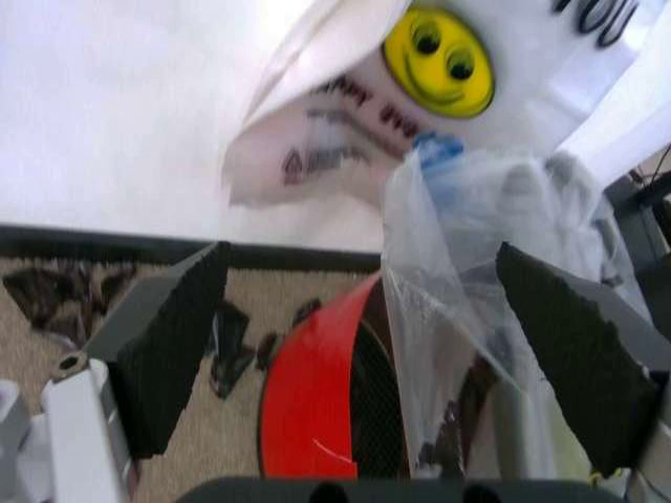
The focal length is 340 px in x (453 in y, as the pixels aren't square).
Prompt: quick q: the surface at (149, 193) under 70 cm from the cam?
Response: Yes

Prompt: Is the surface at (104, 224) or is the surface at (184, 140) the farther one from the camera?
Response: The surface at (104, 224)

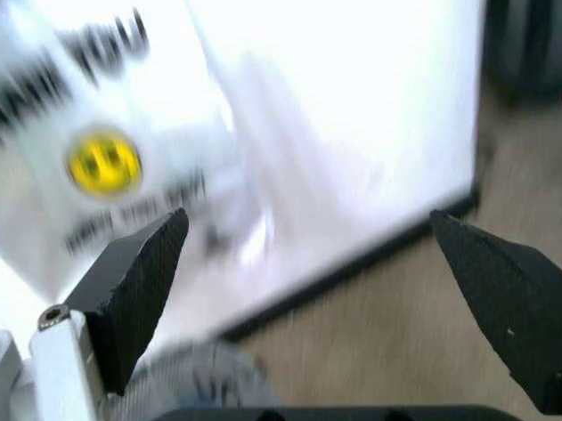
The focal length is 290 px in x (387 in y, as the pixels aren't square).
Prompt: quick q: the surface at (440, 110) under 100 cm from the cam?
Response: Yes

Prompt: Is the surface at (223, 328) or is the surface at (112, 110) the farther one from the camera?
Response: The surface at (223, 328)

